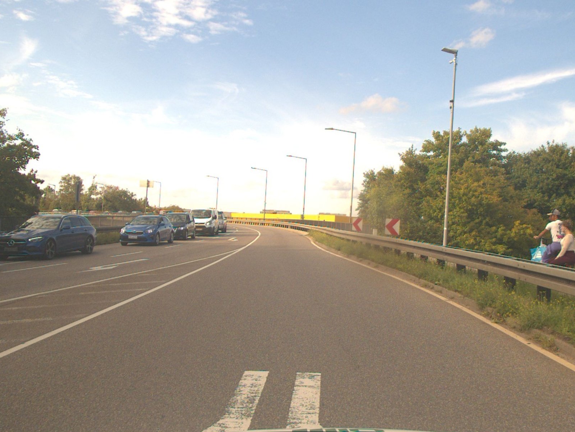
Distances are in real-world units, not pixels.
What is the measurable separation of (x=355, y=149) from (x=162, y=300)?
40763 millimetres

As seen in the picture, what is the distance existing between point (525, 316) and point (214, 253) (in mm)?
16313

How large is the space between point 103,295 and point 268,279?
13.6 feet

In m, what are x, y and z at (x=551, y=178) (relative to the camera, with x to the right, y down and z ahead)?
(20.35, -2.76, 44.09)

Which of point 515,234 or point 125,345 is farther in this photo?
point 515,234

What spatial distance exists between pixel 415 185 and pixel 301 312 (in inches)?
1444

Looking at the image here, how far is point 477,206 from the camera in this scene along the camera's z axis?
113ft

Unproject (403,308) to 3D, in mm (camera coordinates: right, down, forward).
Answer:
(1945, 1479, 9709)

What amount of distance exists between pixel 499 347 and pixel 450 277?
17.2 feet

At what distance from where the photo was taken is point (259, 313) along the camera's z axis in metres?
9.14

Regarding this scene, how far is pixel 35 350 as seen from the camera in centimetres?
656

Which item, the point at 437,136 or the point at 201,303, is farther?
the point at 437,136

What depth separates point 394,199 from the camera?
112 ft

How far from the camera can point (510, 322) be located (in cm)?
828

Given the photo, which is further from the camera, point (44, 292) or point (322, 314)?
point (44, 292)

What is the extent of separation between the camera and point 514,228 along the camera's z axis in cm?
3262

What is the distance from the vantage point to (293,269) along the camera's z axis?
1647cm

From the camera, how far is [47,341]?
698 centimetres

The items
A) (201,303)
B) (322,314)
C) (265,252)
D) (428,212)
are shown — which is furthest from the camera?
(428,212)

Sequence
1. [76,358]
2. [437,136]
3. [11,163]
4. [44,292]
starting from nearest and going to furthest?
[76,358] < [44,292] < [11,163] < [437,136]

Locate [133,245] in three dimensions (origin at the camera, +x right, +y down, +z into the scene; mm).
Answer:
(-7423, 1354, 28369)

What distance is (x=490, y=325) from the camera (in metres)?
8.27

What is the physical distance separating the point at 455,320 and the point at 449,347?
66.4 inches
